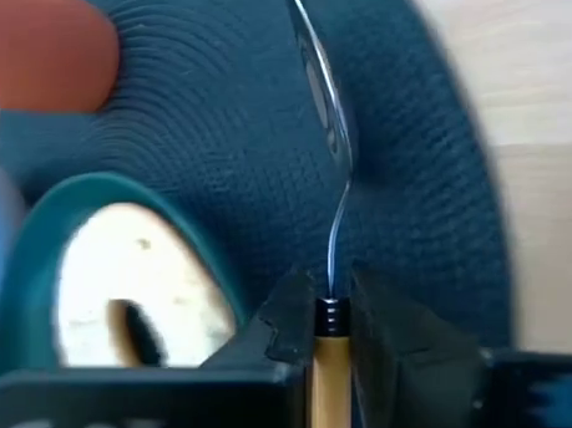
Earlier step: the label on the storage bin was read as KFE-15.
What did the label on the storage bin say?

KFE-15

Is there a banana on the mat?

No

Is the point at (218, 260) further back in the scene than the point at (551, 187)?

Yes

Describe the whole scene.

A dark gripper holds a metal utensil by its wooden-looking handle over a round, dark blue woven mat. A teal bowl with pale contents sits on the left, with a reddish-orange object above it. The mat lies on a light wooden surface.

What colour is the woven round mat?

Dark blue

